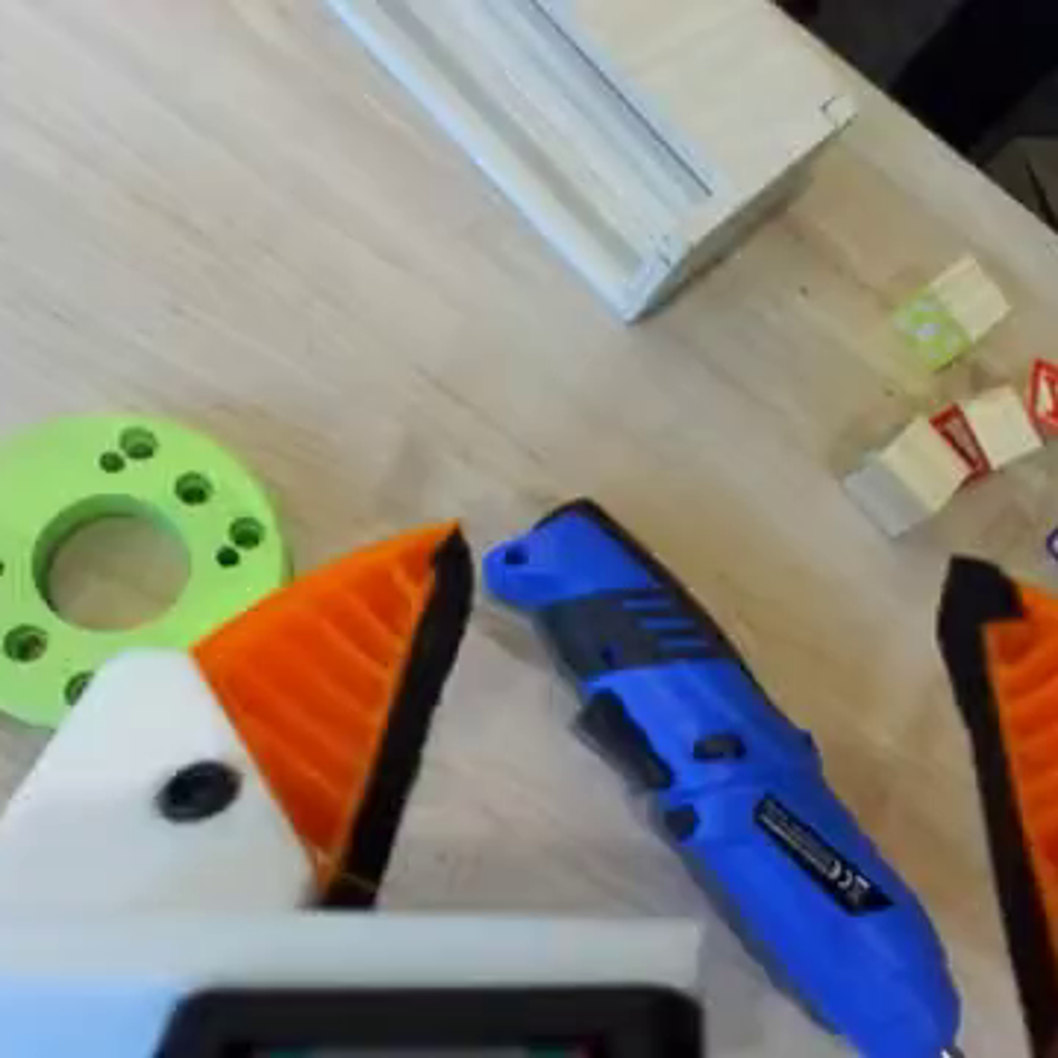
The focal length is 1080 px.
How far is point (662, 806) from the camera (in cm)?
32.0
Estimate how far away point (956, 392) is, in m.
0.45
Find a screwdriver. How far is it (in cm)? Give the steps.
Position in the image: (715, 771)
Endpoints: (670, 837), (806, 734)
Size in pixels = √((806 - 670)² + (837 - 734)²) = 171 px
True size ≈ 5.2 cm
Distance from the camera = focal length × true size / size in pixels = 1080 × 5.2 / 171 = 32.8 cm
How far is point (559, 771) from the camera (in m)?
0.34
